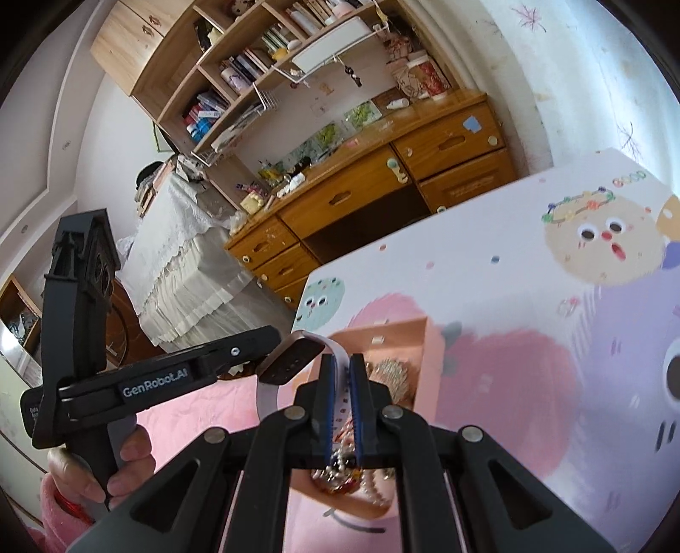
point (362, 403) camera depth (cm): 8.7
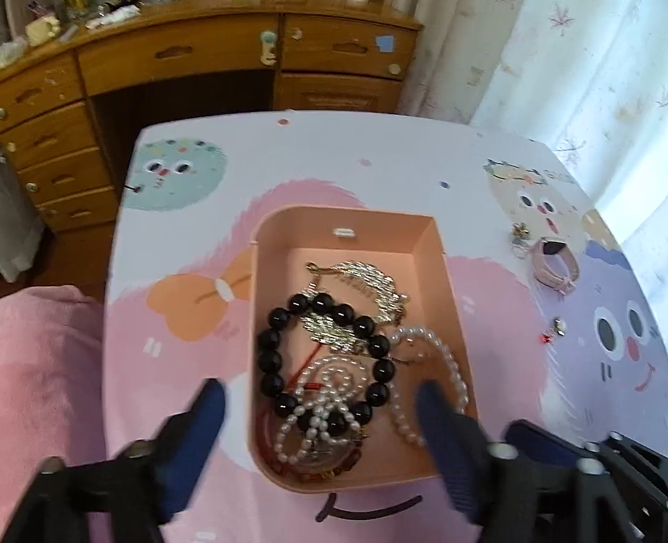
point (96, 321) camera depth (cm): 42.1
